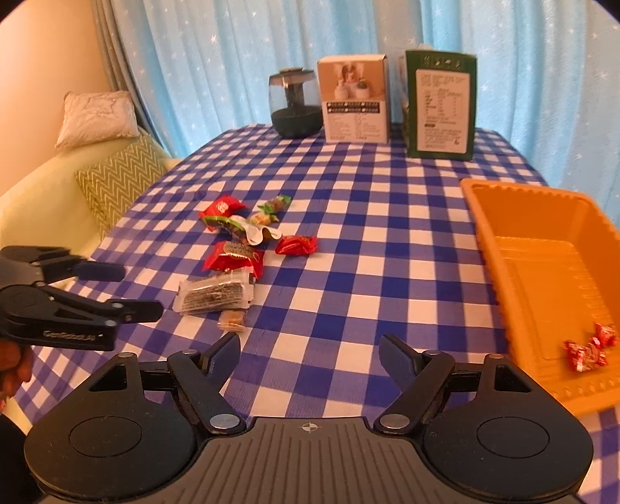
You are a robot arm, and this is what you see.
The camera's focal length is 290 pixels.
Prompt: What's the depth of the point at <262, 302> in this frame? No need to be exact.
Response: 0.29 m

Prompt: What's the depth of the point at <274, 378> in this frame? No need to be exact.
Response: 0.23 m

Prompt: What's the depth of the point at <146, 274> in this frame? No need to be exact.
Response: 0.35 m

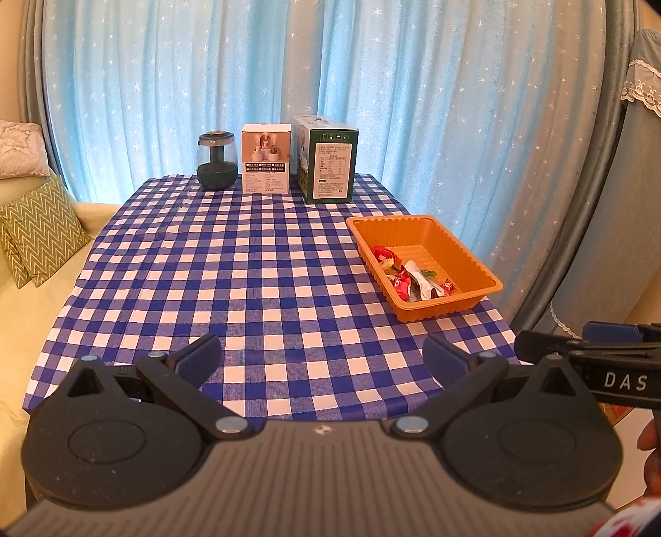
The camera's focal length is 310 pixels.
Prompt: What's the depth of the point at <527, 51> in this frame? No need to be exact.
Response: 0.74 m

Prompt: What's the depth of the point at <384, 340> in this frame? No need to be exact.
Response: 0.45 m

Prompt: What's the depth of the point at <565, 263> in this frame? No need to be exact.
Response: 1.08 m

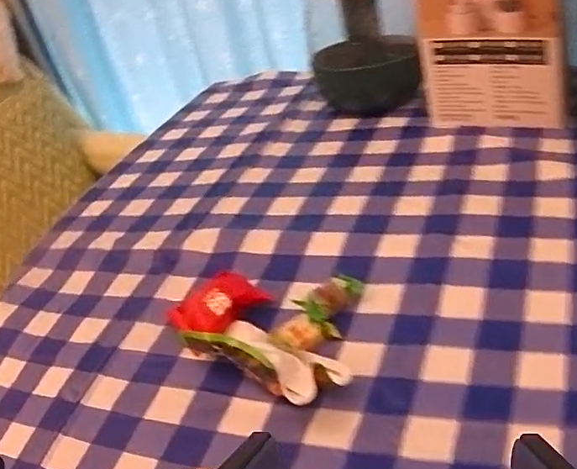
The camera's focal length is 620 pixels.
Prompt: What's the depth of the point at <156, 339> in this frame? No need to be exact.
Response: 0.45 m

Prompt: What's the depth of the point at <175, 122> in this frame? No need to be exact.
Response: 0.80 m

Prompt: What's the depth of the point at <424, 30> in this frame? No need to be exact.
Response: 0.57 m

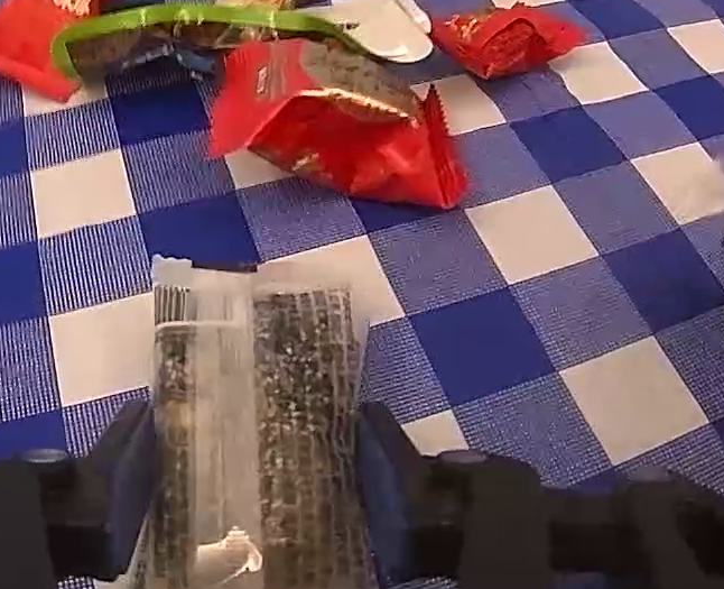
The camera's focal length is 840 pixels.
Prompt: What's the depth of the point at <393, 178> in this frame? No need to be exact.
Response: 0.22 m

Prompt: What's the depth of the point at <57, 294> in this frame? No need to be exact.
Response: 0.20 m

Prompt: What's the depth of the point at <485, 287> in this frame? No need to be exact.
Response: 0.21 m

